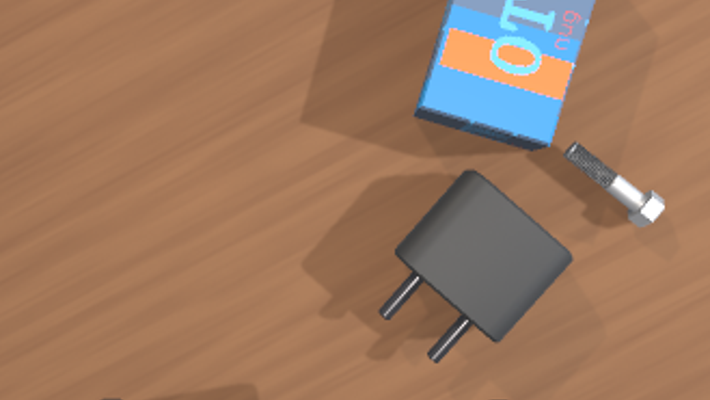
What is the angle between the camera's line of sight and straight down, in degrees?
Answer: 1 degree
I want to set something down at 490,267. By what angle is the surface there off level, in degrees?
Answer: 0 degrees
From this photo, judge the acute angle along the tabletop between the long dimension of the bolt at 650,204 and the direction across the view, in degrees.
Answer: 38 degrees
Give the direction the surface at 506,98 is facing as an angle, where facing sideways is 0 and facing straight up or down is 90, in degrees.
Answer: 90 degrees
